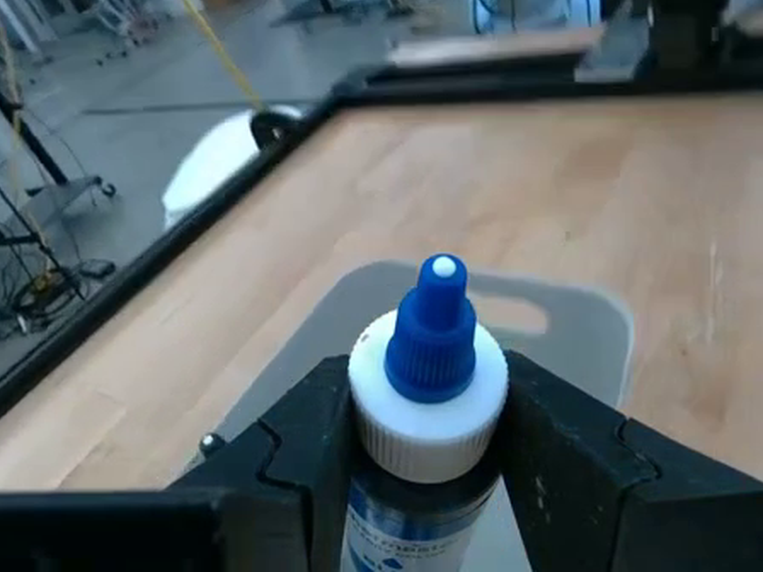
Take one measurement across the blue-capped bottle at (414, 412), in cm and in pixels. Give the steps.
True size ~ 2.3 cm
Edge pixels: (357, 411), (500, 414)
Size in the image = sqrt((500 - 357)**2 + (414 - 411)**2) = 143 px
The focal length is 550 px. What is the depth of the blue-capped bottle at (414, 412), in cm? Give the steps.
Distance from the camera = focal length * true size / size in the image = 550 * 2.3 / 143 = 8.8 cm
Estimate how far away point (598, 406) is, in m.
0.080
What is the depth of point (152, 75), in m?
5.012
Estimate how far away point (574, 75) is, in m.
0.496
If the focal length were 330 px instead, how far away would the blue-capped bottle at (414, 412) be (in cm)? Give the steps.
Distance from the camera = focal length * true size / size in the image = 330 * 2.3 / 143 = 5.3 cm
